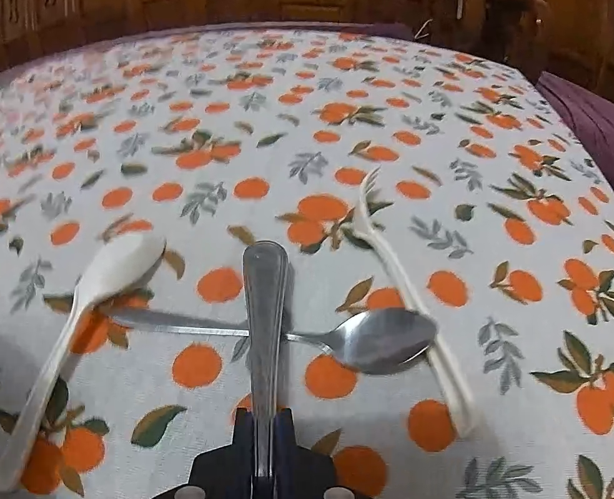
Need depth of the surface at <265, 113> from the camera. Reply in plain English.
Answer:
The range from the camera to the surface at <265, 113> is 302 mm.
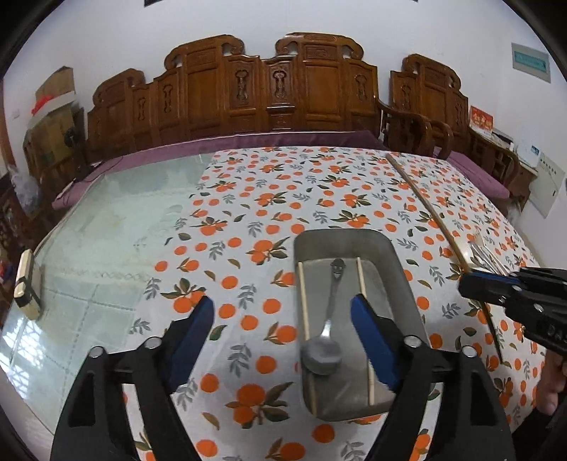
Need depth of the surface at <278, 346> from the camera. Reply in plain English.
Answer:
The range from the camera to the surface at <278, 346> is 212 mm.
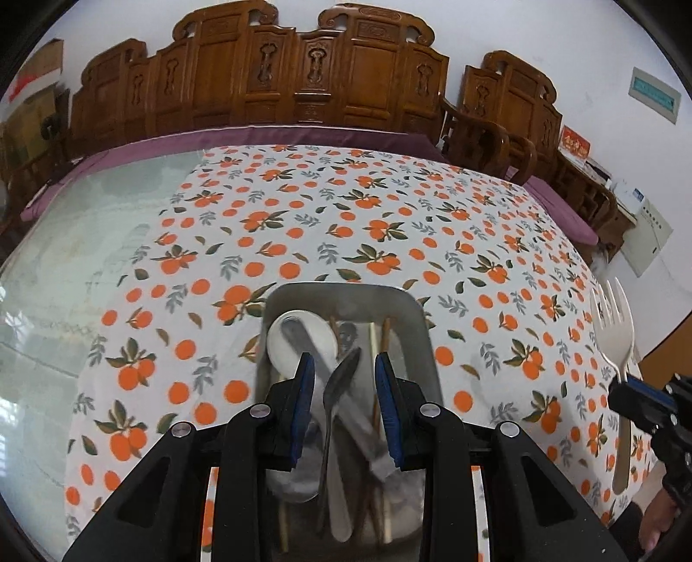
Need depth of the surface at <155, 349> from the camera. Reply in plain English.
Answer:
The range from the camera to the surface at <155, 349> is 201 mm.
